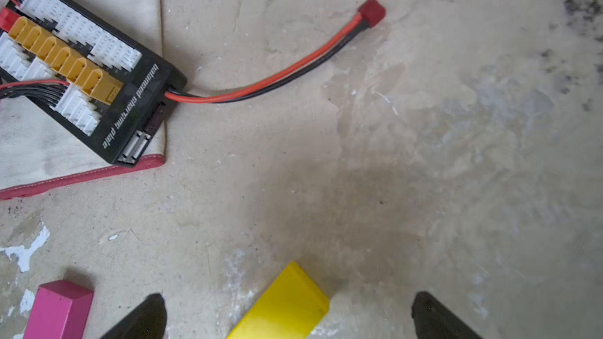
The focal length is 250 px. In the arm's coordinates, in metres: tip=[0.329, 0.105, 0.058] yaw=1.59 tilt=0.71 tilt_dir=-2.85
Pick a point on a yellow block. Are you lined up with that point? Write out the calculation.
Yellow block: pixel (292, 307)
Going straight down, the gripper lands at: (300, 286)
Error right in the image ≈ -0.004 m
Error up in the image ≈ -0.009 m
Image right, in the arm's axes = (cos(yaw), sin(yaw)) = (cos(1.59), sin(1.59)) = (-0.019, 1.000)
Image up, in the arm's axes = (-sin(yaw), cos(yaw)) = (-1.000, -0.019)
Move = error right × image right + error up × image up = -0.004 × (-0.019, 1.000) + (-0.009) × (-1.000, -0.019) = (0.009, -0.004) m
New position = tip + move = (0.329, 0.105) + (0.009, -0.004) = (0.338, 0.101) m
Distance to move = √(0.009² + (-0.004)²) = 0.010 m
Lined up (within 0.02 m)? 0.010 < 0.02, so yes
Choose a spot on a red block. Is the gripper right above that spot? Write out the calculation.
Red block: pixel (63, 300)
Going straight down, the gripper lands at: (300, 286)
Error right in the image ≈ -0.146 m
Error up in the image ≈ -0.012 m
Image right, in the arm's axes = (cos(yaw), sin(yaw)) = (cos(1.59), sin(1.59)) = (-0.019, 1.000)
Image up, in the arm's axes = (-sin(yaw), cos(yaw)) = (-1.000, -0.019)
Move = error right × image right + error up × image up = -0.146 × (-0.019, 1.000) + (-0.012) × (-1.000, -0.019) = (0.015, -0.146) m
New position = tip + move = (0.329, 0.105) + (0.015, -0.146) = (0.344, -0.041) m
Distance to move = √(0.015² + (-0.146)²) = 0.147 m
Lined up (within 0.02 m)? 0.147 ≥ 0.02, so no
